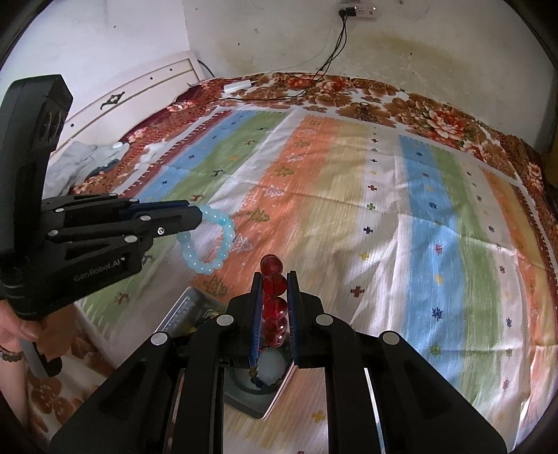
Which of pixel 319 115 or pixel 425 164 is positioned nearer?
pixel 425 164

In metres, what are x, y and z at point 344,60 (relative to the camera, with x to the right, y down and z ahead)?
(0.304, -0.770, 0.728)

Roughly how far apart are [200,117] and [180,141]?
0.210 metres

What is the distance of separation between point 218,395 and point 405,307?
0.937ft

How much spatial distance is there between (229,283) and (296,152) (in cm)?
35.9

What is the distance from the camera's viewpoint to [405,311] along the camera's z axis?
0.799ft

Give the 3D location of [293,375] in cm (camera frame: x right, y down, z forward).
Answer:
(1.7, 16.7, 20.3)

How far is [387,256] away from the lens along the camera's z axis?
300mm

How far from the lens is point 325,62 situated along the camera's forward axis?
2.530ft

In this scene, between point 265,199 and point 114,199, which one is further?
point 265,199

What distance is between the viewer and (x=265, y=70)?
3.007 feet

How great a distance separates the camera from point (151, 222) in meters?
0.112

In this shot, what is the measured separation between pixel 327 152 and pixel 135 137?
73.5 centimetres

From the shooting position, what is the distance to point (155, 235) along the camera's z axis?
0.117 m

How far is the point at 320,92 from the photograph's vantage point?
773 mm

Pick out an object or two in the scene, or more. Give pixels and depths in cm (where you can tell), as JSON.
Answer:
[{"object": "red bead bracelet", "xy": [274, 304]}, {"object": "tray", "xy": [181, 311], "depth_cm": 21.5}]

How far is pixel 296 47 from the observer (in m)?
0.759

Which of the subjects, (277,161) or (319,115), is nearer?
(277,161)
